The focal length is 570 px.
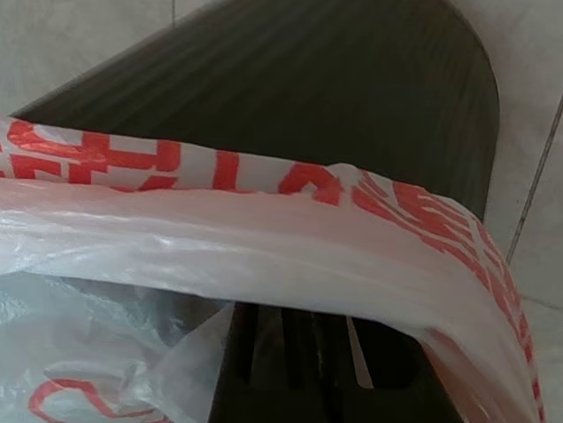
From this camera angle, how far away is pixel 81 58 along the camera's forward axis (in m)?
0.553

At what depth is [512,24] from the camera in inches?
14.41

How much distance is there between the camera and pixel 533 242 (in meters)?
0.411

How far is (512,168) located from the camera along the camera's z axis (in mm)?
399

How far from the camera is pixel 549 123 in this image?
378 mm

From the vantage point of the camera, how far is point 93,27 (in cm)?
52.9

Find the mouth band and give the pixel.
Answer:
(321, 321)

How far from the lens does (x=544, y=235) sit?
0.405 m

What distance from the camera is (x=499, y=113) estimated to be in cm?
38.9
